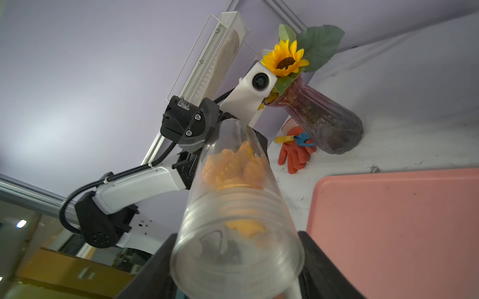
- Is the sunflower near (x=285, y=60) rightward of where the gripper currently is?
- yes
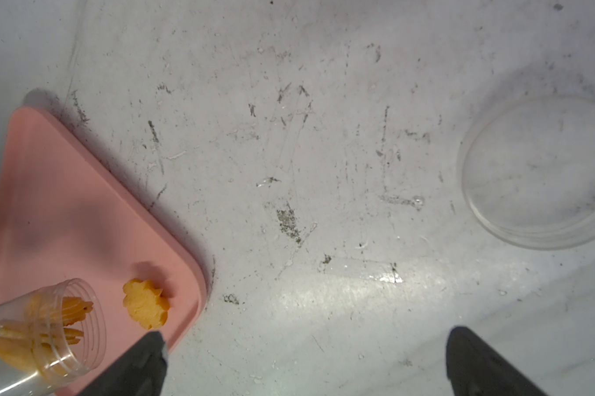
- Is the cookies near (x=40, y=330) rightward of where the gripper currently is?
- no
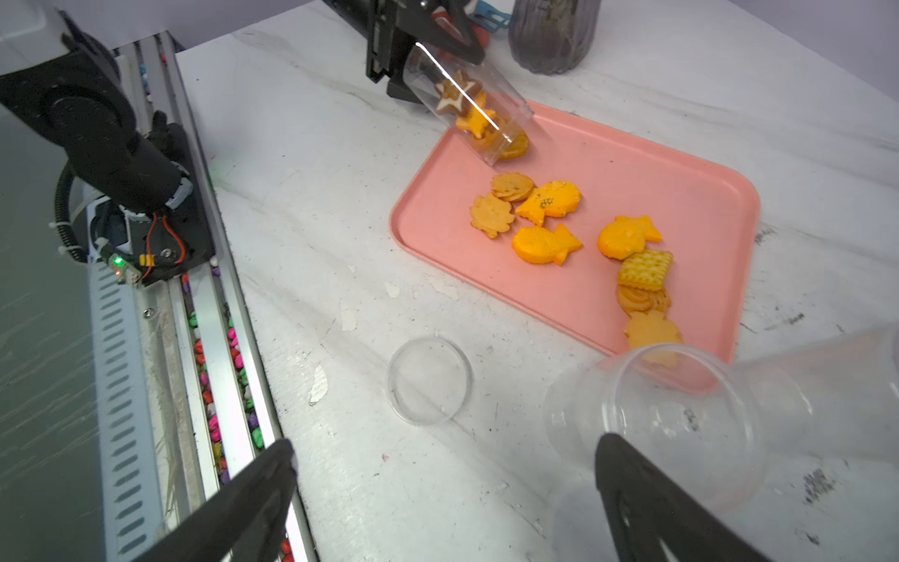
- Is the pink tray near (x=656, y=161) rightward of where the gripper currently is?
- yes
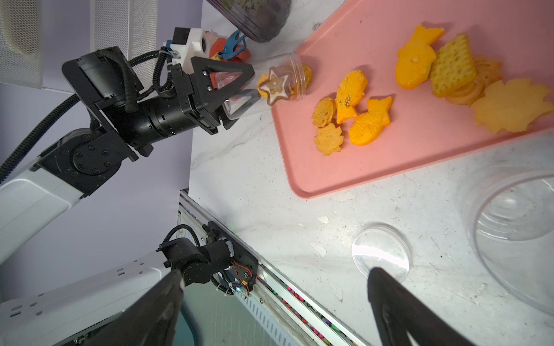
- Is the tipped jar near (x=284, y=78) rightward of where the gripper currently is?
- yes
